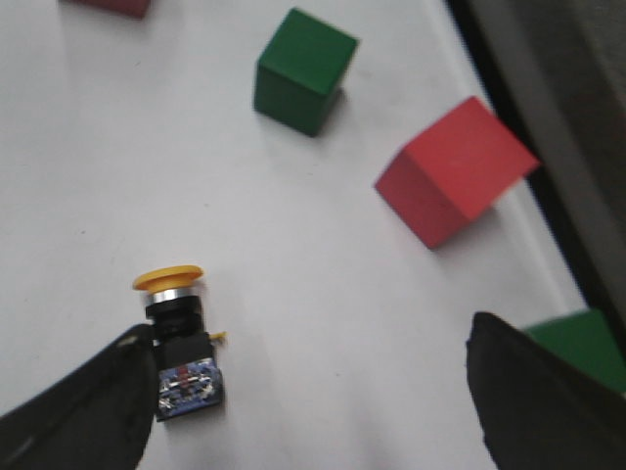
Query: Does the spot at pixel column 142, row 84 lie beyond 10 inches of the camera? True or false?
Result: true
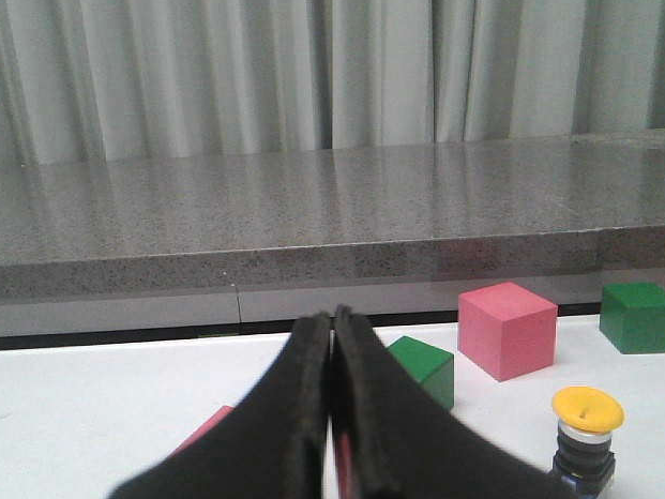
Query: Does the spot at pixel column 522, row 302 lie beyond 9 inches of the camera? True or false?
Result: true
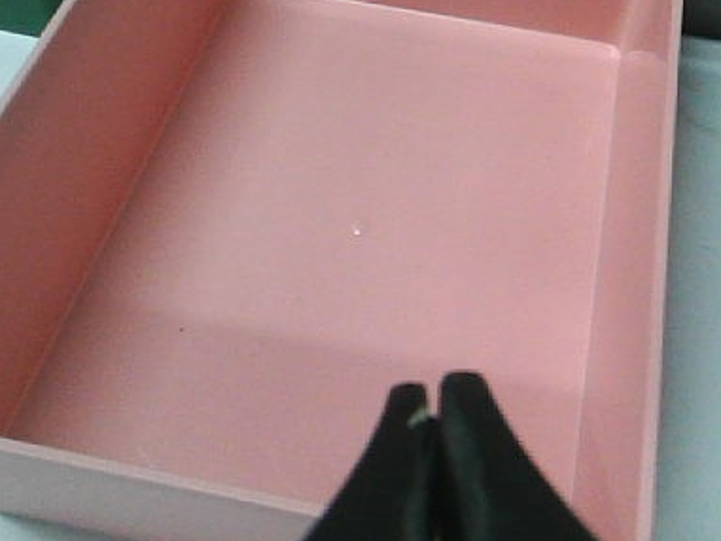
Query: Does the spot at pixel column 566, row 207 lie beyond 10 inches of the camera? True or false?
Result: true
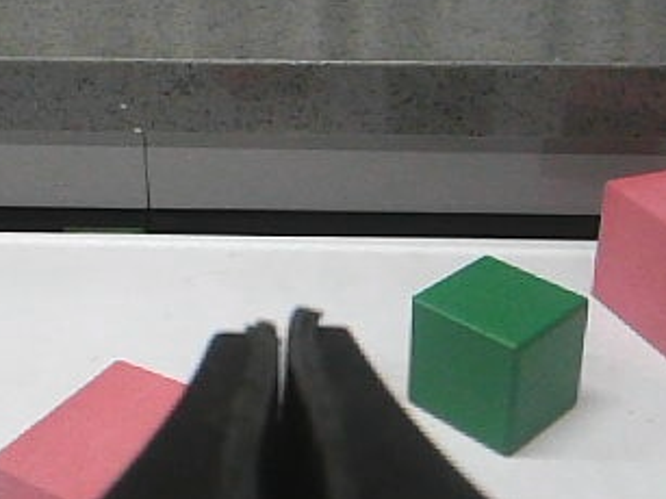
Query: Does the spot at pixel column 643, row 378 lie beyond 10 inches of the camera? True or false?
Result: true
